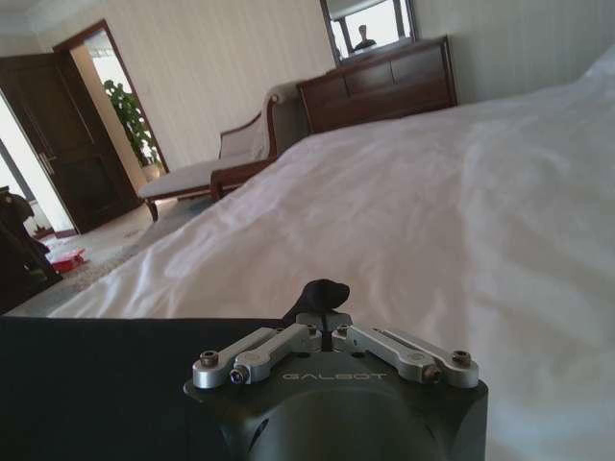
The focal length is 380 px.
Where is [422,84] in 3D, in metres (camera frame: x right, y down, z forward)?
(0.850, -1.058, 2.671)

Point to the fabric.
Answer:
(96, 374)

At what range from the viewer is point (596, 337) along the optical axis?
0.275m

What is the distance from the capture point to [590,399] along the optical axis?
23.3cm

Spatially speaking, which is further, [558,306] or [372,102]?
[372,102]

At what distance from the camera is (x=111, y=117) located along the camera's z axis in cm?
488.2

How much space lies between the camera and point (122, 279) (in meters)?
0.679

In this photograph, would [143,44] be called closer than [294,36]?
No

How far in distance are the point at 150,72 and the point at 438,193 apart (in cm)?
427.2

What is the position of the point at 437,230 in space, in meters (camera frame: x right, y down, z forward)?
(0.179, -0.004, 0.500)

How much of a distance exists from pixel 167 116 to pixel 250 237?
4.061 m

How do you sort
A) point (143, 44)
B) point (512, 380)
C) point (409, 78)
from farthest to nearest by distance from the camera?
point (143, 44) > point (409, 78) > point (512, 380)

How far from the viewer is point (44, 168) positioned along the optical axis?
4150 mm

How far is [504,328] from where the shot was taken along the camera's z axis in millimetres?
314

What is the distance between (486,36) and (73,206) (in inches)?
177.67

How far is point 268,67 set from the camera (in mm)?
3538

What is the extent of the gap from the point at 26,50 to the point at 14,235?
8.526 ft

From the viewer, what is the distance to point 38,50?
434.2 cm
